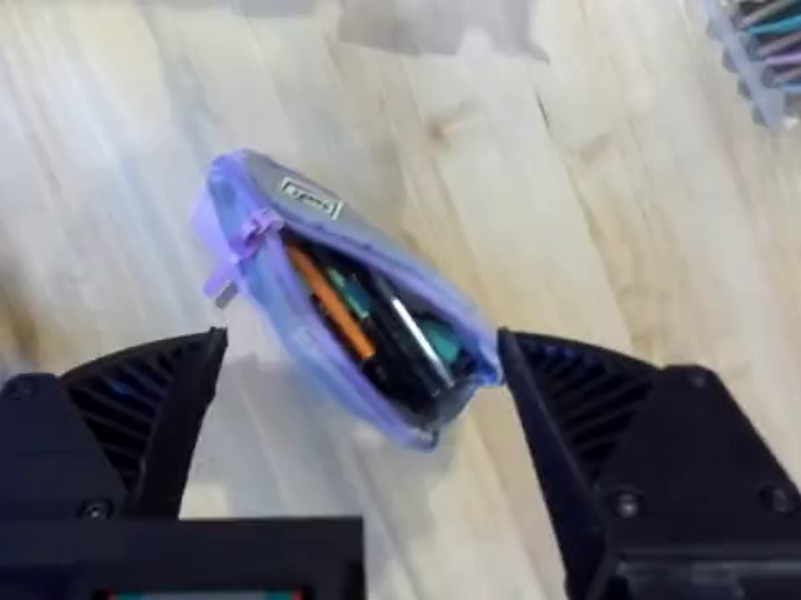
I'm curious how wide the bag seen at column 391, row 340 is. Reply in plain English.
The width of the bag seen at column 391, row 340 is 0.090 m.
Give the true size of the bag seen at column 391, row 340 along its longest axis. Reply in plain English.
End to end, the bag seen at column 391, row 340 spans about 0.210 m.
